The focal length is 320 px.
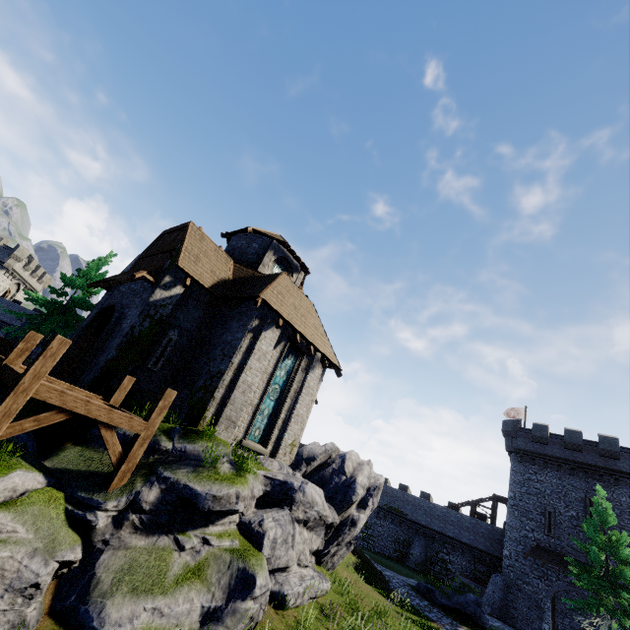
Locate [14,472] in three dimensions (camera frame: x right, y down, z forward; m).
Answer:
(-6.57, 3.43, 6.88)

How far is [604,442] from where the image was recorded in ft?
93.7

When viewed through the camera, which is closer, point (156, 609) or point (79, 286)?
point (156, 609)

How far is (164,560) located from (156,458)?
252cm

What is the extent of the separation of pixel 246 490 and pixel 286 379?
6425mm

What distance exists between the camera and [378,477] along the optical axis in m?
17.2

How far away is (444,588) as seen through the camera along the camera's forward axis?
70.3ft

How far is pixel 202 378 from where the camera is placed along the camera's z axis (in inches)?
517

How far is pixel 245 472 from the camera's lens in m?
10.2

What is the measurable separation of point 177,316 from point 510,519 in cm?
3508

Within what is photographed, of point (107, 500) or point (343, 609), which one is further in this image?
point (343, 609)

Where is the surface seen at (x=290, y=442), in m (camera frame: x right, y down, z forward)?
(-1.16, 6.11, 15.10)

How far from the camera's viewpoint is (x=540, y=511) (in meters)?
29.1

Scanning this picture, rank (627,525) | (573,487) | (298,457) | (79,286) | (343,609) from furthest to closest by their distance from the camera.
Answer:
(573,487)
(627,525)
(79,286)
(298,457)
(343,609)

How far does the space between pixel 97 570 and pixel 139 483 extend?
180cm

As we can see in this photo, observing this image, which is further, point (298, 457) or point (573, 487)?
point (573, 487)

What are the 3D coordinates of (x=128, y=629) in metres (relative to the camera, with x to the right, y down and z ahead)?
(-3.92, 6.61, 6.62)

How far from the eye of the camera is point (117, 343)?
1214 centimetres

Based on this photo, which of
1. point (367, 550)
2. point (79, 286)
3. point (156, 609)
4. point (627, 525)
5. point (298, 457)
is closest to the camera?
point (156, 609)

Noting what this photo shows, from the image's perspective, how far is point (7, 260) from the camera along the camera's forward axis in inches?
1610

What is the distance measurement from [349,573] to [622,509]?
25.3m

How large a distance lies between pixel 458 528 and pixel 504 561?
19.0 feet

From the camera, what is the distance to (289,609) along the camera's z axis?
32.4 ft
